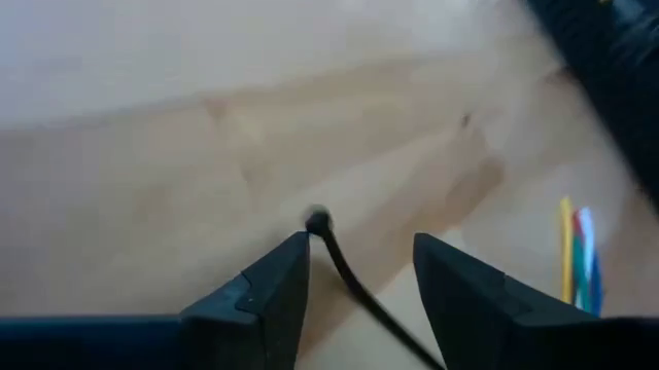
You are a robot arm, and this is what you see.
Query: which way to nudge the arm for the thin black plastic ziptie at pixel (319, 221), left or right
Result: left
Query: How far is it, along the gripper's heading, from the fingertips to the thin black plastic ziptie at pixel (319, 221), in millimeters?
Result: 16 mm
